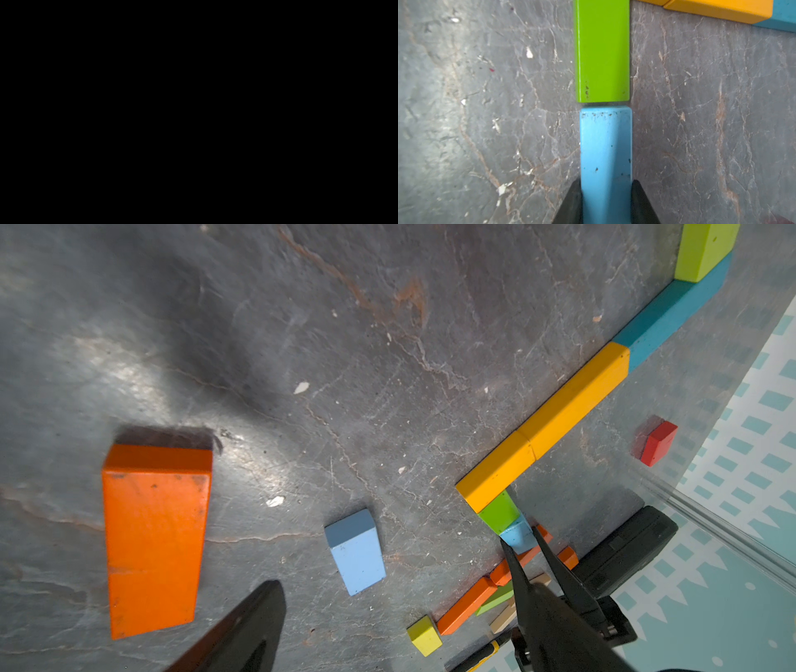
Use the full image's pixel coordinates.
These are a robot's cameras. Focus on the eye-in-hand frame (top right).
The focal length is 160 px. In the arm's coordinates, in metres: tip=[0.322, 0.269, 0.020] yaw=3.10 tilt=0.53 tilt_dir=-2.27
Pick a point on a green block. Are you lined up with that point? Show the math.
Green block: pixel (602, 39)
Spot straight below the gripper: (607, 193)
Gap right in the picture ≈ -0.006 m
Gap up in the picture ≈ 0.084 m
Picture right, in the arm's axes = (cos(yaw), sin(yaw)) = (cos(3.10), sin(3.10)) = (-0.999, 0.042)
Picture up, in the arm's axes = (-sin(yaw), cos(yaw)) = (-0.042, -0.999)
Move = gap right × picture right + gap up × picture up = -0.006 × (-0.999, 0.042) + 0.084 × (-0.042, -0.999) = (0.002, -0.084) m
New position = tip + move = (0.322, 0.269) + (0.002, -0.084) = (0.324, 0.185) m
Length of the move = √(0.002² + (-0.084)²) = 0.084 m
Lined up (within 0.02 m)? 0.084 ≥ 0.02, so no
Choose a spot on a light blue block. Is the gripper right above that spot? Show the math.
Light blue block: pixel (605, 143)
Spot straight below the gripper: (607, 193)
Gap right in the picture ≈ -0.005 m
Gap up in the picture ≈ 0.032 m
Picture right, in the arm's axes = (cos(yaw), sin(yaw)) = (cos(3.10), sin(3.10)) = (-0.999, 0.042)
Picture up, in the arm's axes = (-sin(yaw), cos(yaw)) = (-0.042, -0.999)
Move = gap right × picture right + gap up × picture up = -0.005 × (-0.999, 0.042) + 0.032 × (-0.042, -0.999) = (0.004, -0.032) m
New position = tip + move = (0.322, 0.269) + (0.004, -0.032) = (0.326, 0.237) m
Length of the move = √(0.004² + (-0.032)²) = 0.032 m
Lined up (within 0.02 m)? 0.032 ≥ 0.02, so no
